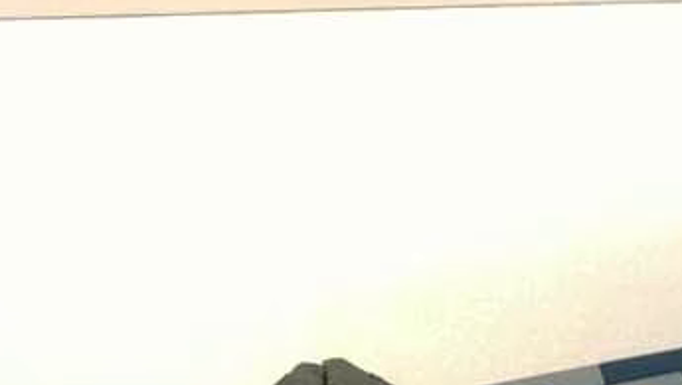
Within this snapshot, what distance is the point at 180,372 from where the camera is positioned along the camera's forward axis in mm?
446

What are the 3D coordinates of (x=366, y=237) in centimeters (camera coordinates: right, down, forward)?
(1.4, 2.7, 50.1)

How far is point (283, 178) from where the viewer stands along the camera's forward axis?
1.679 feet

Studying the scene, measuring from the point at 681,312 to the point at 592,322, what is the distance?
0.178ft

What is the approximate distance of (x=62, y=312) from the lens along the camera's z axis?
451 millimetres

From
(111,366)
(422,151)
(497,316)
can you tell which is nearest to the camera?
(111,366)

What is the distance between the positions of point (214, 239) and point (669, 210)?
27.7 cm

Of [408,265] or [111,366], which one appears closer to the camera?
[111,366]

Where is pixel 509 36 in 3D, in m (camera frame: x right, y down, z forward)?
(0.111, -0.104, 0.595)

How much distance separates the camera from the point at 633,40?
0.61 m

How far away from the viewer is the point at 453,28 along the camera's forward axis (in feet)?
1.94

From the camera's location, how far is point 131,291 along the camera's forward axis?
1.519ft

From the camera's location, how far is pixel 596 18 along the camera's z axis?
0.61m

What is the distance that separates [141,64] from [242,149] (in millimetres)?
89

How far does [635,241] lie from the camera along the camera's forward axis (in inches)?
20.72

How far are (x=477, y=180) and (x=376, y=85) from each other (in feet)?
0.29

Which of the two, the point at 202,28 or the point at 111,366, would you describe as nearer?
the point at 111,366

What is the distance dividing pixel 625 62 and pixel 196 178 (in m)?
0.30

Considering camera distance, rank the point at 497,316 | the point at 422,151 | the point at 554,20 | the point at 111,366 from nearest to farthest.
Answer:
the point at 111,366 < the point at 497,316 < the point at 422,151 < the point at 554,20

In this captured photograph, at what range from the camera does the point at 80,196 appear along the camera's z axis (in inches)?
19.09

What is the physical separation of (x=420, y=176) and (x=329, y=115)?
68 millimetres

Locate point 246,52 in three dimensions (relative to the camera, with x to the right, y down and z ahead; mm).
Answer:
(-62, -90, 558)

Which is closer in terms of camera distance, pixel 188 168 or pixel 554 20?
pixel 188 168
